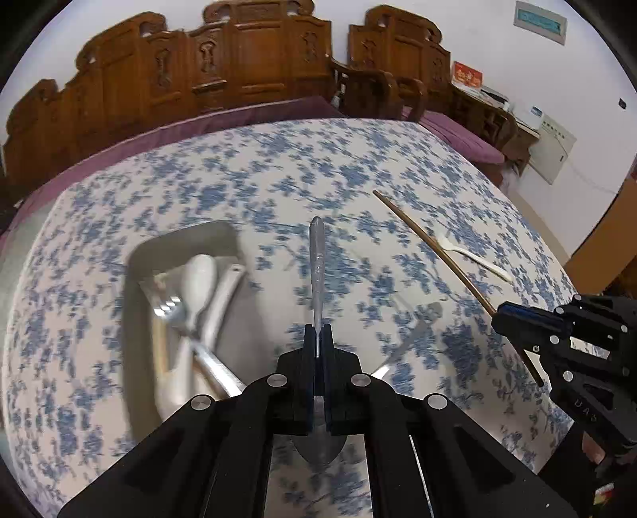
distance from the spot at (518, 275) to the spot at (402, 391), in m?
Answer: approx. 0.274 metres
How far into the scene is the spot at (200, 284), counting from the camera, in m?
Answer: approx. 0.230 metres
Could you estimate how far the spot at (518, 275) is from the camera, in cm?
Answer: approx. 28.6 centimetres
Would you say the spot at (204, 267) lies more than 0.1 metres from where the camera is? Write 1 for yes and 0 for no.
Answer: 1
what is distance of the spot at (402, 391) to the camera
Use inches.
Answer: approx. 7.6 inches
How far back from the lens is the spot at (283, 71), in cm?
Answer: approx. 86.4 centimetres
